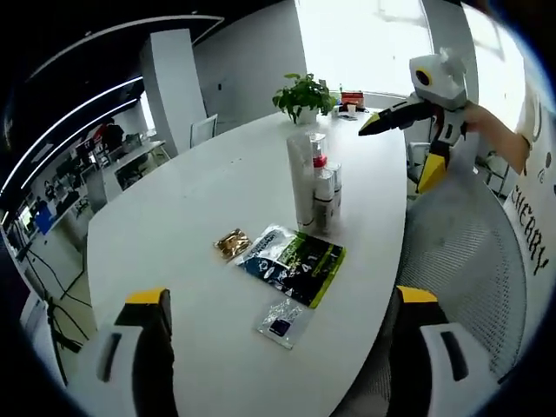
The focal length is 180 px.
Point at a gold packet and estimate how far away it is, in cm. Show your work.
Pixel: (231, 243)
Opposite edges: (222, 253), (245, 234)
Apparent size = sqrt((245 - 222)^2 + (253 - 234)^2) = 30 px
True size: about 5.9 cm
Depth = focal length * true size / apparent size = 180 * 5.9 / 30 = 35.4 cm
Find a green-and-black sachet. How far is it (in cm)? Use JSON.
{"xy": [291, 263], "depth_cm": 28.7}
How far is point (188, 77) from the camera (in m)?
2.05
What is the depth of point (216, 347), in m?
0.19
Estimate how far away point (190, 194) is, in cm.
53.9
